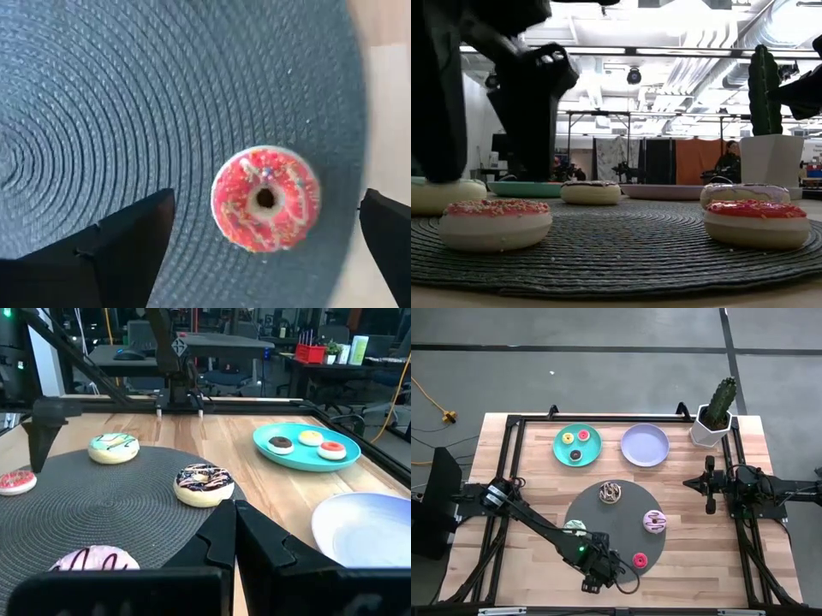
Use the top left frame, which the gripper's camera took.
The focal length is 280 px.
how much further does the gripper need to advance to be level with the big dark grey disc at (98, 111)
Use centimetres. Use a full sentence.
The approach depth from the fingertips to the big dark grey disc at (98, 111) is about 4.2 cm.

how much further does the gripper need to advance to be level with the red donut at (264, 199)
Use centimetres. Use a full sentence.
The approach depth from the fingertips to the red donut at (264, 199) is about 0.8 cm.

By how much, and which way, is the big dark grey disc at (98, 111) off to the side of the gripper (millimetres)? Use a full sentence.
The left/right gap between the gripper fingers and the big dark grey disc at (98, 111) measures 84 mm to the left.

